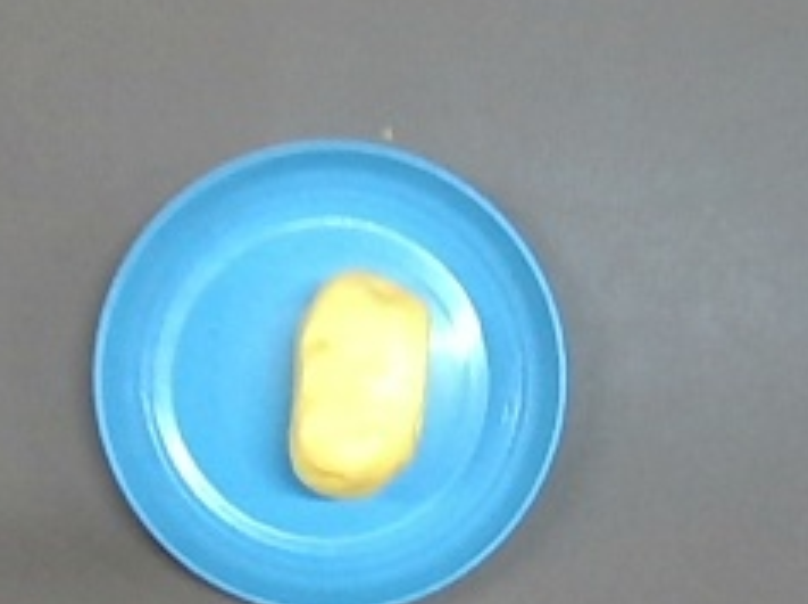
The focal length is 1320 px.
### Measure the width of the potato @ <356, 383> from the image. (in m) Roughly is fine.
0.05 metres

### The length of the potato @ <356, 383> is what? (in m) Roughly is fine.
0.09 metres

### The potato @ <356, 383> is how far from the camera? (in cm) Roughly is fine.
52 centimetres

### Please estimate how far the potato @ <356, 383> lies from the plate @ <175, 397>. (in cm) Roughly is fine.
9 centimetres

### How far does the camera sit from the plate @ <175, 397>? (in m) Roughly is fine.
0.56 metres

